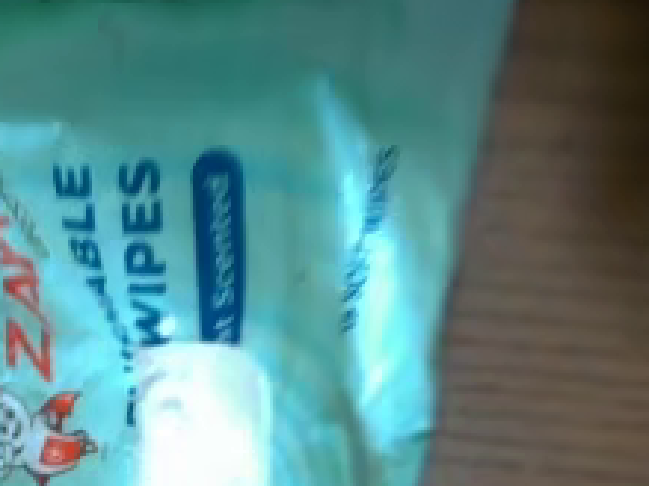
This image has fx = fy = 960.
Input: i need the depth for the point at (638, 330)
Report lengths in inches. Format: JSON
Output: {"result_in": 5.3}
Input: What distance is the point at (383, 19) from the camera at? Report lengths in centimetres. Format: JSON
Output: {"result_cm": 9.4}
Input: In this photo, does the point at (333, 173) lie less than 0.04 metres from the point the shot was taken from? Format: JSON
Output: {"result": false}
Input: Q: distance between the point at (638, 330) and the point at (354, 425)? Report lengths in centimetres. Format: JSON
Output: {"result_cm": 4.6}
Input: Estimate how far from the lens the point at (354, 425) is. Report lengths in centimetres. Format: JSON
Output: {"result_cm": 10.5}
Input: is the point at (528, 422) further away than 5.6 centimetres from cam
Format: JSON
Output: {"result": true}
